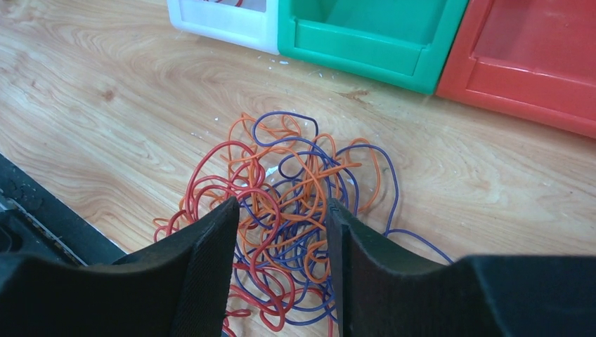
From the tips of the fingers, how far forward along the approach axis is the white bin at (x=242, y=24), in centimetres?

16.4 cm

How far away is the red bin at (x=520, y=69) from the hand's fingertips, in centimetres?

15.2 cm

The gripper tips — how far from the green bin at (x=377, y=38), in centimetres?

12.9 cm

Measure the sideways offset of the white bin at (x=242, y=24) from the jaws. [centimetres]

left 3.7 cm

